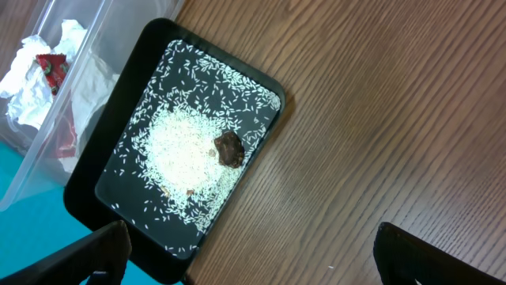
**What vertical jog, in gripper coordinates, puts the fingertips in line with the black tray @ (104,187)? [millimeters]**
down by 135 millimeters

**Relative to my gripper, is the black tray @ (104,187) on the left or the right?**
left

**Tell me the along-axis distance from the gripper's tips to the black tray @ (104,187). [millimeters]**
225 millimeters

